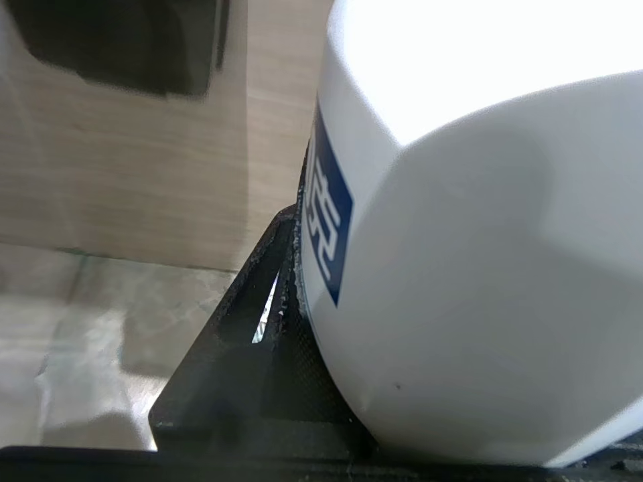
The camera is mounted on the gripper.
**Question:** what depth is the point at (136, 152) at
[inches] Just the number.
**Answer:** 15.4

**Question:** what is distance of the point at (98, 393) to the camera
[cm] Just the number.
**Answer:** 46.4

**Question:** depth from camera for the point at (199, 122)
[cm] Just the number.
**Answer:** 35.5

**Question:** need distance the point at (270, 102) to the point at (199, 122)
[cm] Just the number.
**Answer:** 6.4

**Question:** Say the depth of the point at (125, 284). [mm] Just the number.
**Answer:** 536

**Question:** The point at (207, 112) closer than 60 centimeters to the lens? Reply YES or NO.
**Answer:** YES

